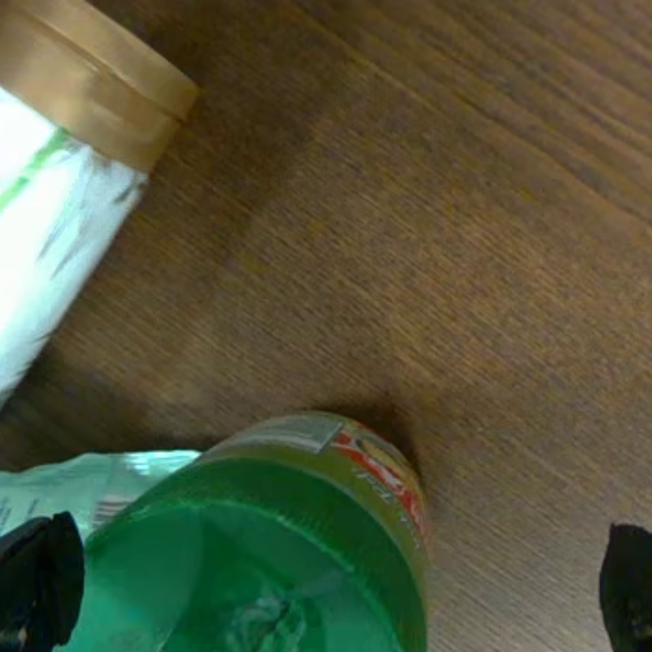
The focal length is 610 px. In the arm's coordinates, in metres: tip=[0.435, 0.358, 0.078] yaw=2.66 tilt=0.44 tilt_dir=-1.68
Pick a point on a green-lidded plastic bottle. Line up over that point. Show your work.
Green-lidded plastic bottle: pixel (255, 568)
Where the gripper would land: (325, 556)
Error right in the image ~ -0.010 m
Error up in the image ~ -0.001 m
Image right, in the arm's axes = (cos(yaw), sin(yaw)) = (cos(2.66), sin(2.66)) = (-0.886, 0.463)
Image up, in the arm's axes = (-sin(yaw), cos(yaw)) = (-0.463, -0.886)
Move = error right * image right + error up * image up = -0.010 * (-0.886, 0.463) + (-0.001) * (-0.463, -0.886) = (0.009, -0.004) m
Target = tip + move = (0.435, 0.358) + (0.009, -0.004) = (0.444, 0.354) m
Distance to move = sqrt(0.009**2 + (-0.004)**2) = 0.010 m
Lined up before the move (within 0.02 m)? 0.010 < 0.02, so yes
